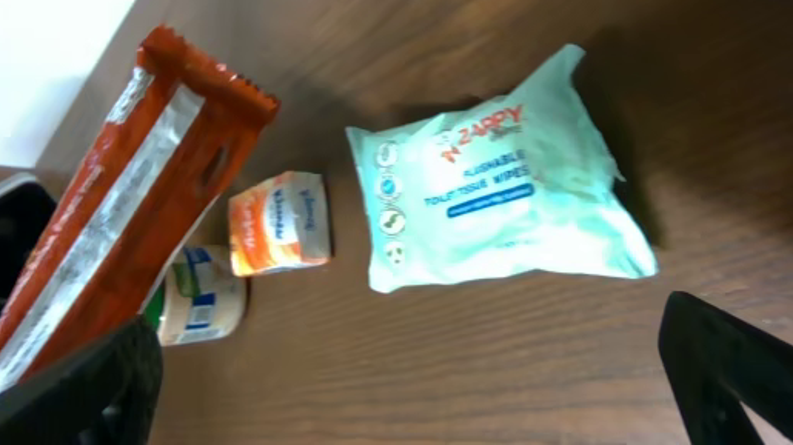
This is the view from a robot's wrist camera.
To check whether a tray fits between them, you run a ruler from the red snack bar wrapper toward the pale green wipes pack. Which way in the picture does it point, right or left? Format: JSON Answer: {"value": "right"}
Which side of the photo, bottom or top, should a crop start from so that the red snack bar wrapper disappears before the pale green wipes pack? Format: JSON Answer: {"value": "top"}
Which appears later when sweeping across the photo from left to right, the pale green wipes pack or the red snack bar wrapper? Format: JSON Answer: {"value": "the pale green wipes pack"}
